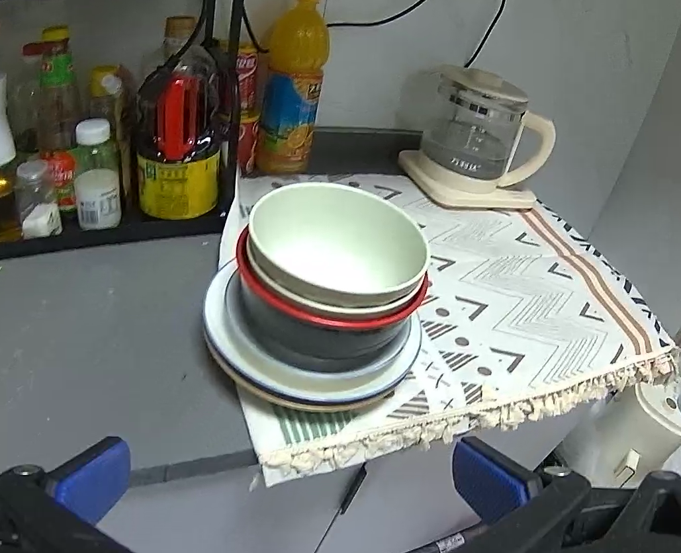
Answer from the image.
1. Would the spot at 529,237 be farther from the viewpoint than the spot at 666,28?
No.
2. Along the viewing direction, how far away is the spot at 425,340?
~512 mm.
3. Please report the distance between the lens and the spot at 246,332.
~403 mm.
